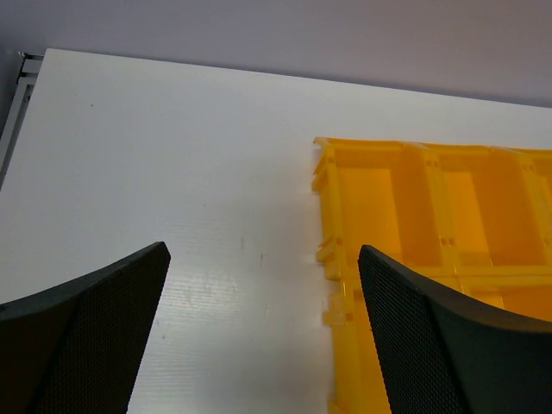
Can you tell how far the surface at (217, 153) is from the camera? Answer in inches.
16.7
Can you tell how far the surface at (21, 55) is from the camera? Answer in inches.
17.6
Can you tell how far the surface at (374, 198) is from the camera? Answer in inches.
16.8
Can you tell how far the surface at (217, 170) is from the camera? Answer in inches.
16.4
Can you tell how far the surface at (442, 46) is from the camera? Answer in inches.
16.7
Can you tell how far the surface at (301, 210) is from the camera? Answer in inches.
16.3
